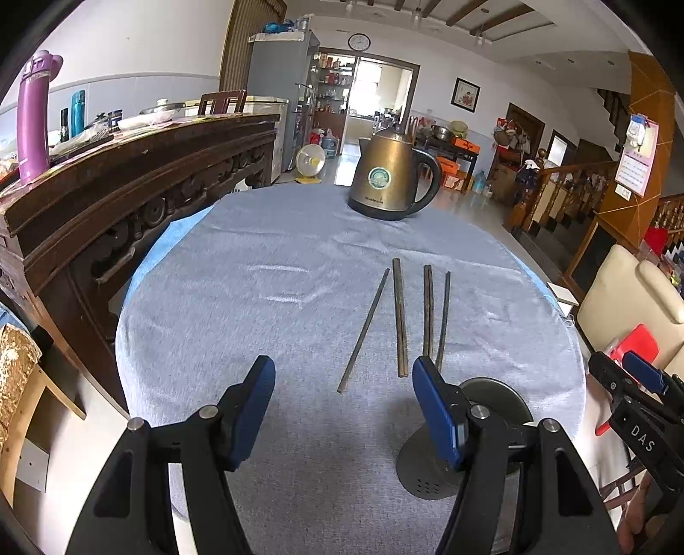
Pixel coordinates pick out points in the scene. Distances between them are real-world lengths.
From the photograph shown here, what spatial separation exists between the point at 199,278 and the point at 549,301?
0.684 m

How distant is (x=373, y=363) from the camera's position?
284mm

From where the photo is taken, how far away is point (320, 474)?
0.182 metres

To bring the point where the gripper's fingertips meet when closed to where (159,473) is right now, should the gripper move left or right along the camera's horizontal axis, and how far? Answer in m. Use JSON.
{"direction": "left", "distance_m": 0.055}

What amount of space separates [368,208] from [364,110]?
4413mm

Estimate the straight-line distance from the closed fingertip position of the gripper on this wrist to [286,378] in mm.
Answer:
141

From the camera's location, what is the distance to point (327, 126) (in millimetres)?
3749

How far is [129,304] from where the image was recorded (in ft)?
0.852

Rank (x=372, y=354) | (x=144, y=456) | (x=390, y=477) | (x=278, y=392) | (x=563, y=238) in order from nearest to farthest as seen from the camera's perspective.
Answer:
(x=144, y=456) → (x=390, y=477) → (x=278, y=392) → (x=372, y=354) → (x=563, y=238)

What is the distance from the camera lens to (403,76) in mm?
3272

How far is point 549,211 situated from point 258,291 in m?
3.563

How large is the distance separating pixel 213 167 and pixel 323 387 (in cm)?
55.9

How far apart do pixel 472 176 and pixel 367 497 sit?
498.8 centimetres

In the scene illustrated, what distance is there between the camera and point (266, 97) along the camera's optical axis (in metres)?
1.489

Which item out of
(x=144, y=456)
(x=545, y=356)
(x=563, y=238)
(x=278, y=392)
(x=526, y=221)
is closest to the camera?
(x=144, y=456)

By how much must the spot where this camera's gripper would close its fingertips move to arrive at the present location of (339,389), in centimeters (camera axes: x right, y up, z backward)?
(-0.2, -6.2, -12.1)

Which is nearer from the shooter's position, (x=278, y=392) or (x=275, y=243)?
(x=278, y=392)

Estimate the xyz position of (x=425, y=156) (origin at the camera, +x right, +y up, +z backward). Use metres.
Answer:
(0.196, 0.318, -0.531)

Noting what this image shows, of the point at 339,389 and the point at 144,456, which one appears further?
the point at 339,389

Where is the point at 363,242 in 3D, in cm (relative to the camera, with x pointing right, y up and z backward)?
(4.1, 9.5, -48.8)

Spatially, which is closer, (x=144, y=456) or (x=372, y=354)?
(x=144, y=456)

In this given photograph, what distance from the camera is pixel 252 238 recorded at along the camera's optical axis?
439 millimetres

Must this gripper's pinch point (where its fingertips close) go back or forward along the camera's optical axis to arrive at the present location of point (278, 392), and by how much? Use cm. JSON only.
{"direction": "forward", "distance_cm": 10.6}

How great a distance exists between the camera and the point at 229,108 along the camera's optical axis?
105.0 cm

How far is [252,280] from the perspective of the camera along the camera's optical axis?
35.5 centimetres

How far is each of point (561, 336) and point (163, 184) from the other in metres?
0.799

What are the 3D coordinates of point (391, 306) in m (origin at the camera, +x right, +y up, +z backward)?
(0.070, -0.019, -0.362)
